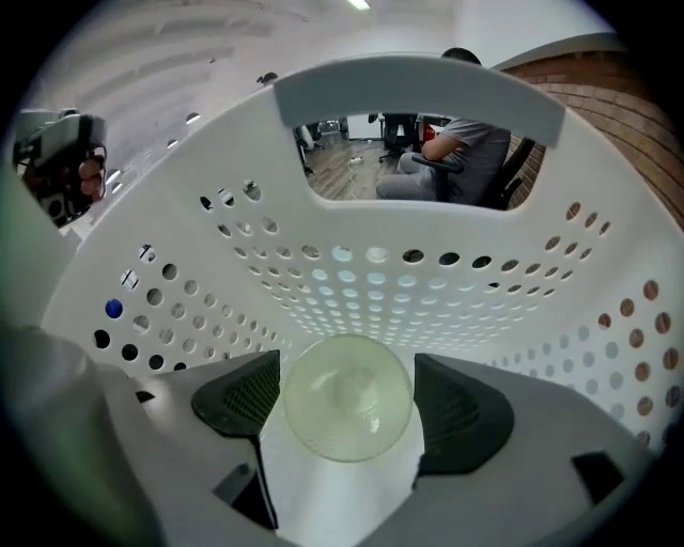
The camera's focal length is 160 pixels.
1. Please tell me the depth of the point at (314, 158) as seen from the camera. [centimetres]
290.1 cm
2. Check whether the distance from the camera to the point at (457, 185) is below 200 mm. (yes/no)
no
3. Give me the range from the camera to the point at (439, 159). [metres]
0.553 m
